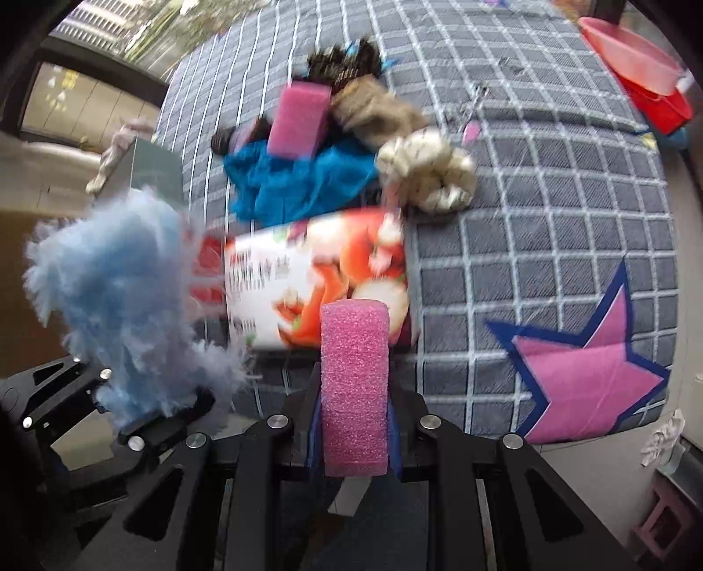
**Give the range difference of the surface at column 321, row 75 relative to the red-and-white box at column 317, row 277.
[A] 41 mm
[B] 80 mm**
A

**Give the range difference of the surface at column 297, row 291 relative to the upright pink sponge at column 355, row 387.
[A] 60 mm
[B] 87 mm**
B

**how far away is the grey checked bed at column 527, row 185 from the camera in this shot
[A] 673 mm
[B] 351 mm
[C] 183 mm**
C

